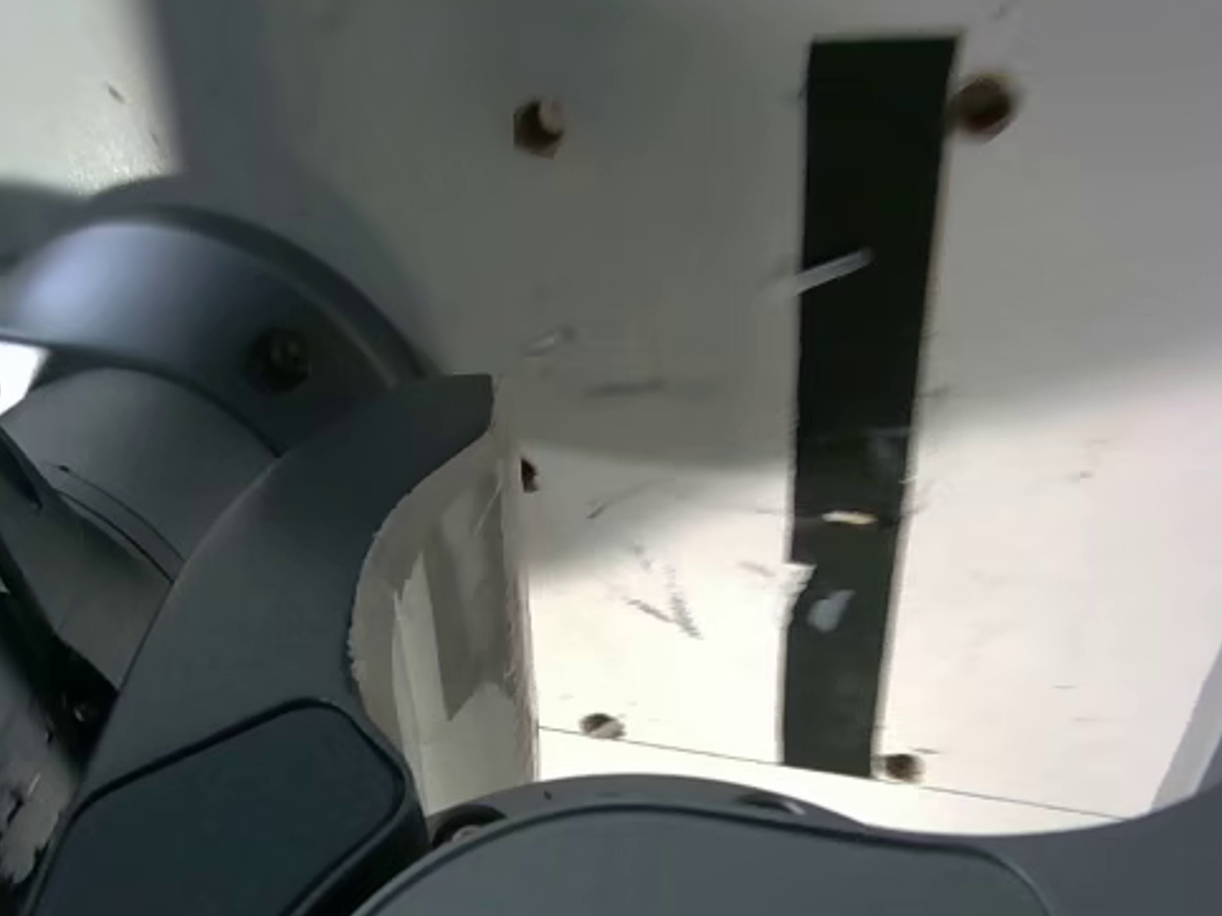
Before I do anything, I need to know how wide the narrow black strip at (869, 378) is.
1.9 centimeters
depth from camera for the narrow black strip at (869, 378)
16.4 centimeters
